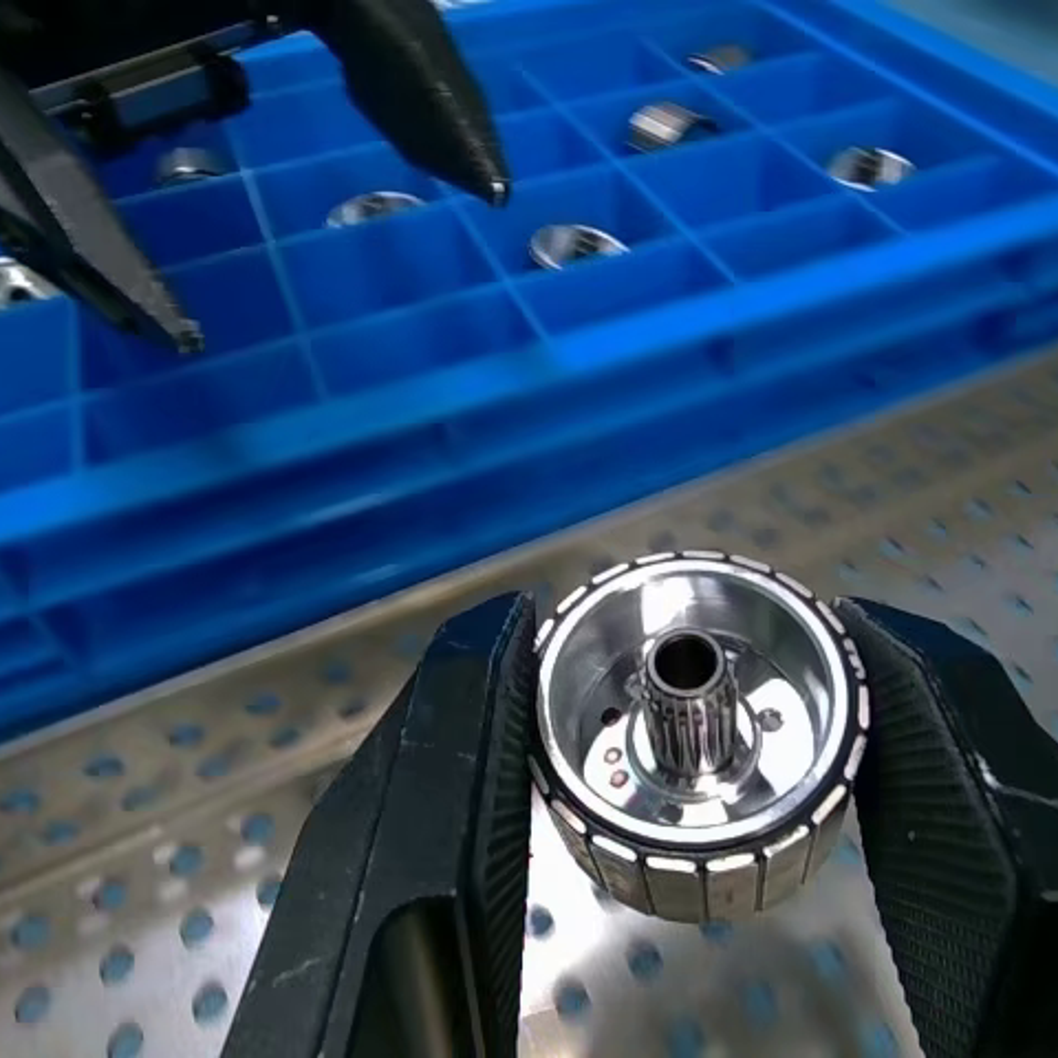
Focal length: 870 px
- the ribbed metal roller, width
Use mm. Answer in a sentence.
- I'd say 31 millimetres.
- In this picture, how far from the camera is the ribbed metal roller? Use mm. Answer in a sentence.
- It's 78 millimetres away.
